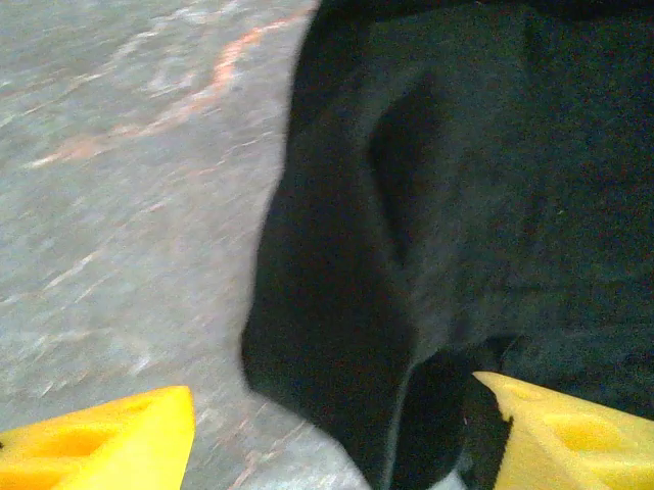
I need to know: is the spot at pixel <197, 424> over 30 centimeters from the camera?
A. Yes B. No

B

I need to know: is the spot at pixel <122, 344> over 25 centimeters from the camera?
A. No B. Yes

A

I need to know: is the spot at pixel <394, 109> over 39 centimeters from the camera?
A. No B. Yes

A

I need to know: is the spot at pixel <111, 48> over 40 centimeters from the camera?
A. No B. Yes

A

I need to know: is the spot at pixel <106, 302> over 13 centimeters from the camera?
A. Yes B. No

A

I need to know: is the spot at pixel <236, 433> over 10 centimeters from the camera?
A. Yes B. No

A

